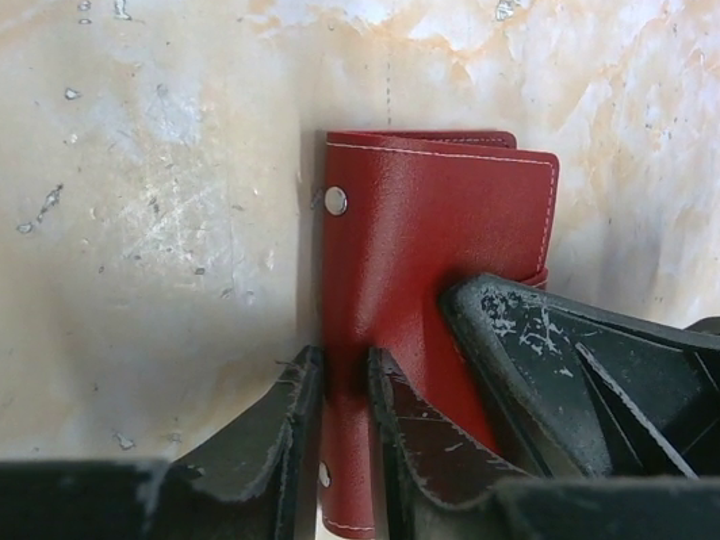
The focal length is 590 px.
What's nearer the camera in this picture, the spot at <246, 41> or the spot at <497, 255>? The spot at <246, 41>
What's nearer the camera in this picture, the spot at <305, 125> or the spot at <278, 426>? The spot at <278, 426>
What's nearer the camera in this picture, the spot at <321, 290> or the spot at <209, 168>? The spot at <209, 168>
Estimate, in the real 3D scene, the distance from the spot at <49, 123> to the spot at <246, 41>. About 1.8 inches
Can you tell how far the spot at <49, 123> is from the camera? About 4.2 inches
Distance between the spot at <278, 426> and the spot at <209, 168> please About 2.4 inches
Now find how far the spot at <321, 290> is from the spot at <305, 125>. About 1.6 inches
